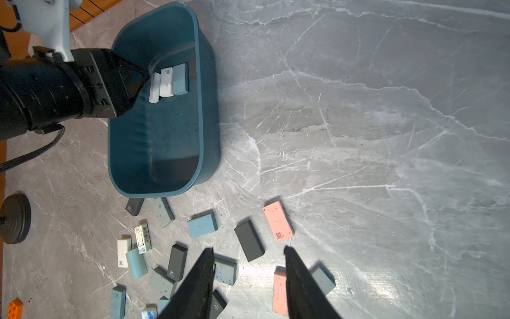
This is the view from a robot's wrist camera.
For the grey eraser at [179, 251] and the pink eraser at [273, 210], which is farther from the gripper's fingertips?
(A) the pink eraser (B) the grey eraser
B
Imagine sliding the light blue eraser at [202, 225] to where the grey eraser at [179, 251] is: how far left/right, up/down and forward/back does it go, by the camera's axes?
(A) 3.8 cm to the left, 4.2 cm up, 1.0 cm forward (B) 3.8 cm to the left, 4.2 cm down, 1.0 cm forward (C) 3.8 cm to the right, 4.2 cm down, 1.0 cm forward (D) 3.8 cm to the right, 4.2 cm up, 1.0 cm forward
B
